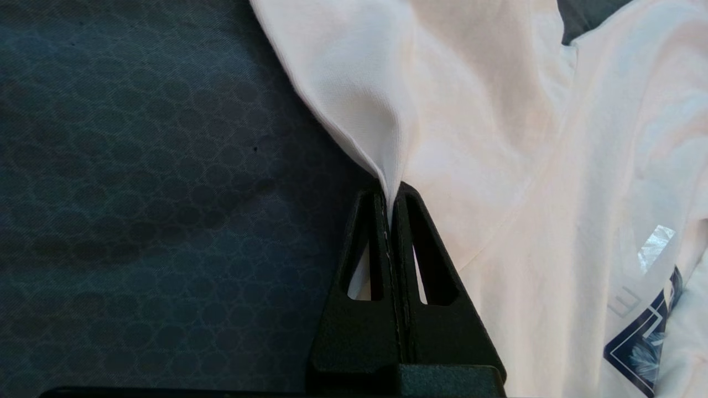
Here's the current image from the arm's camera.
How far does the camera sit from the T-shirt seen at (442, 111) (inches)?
5.9

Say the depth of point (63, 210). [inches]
3.6

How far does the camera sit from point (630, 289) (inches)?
8.2

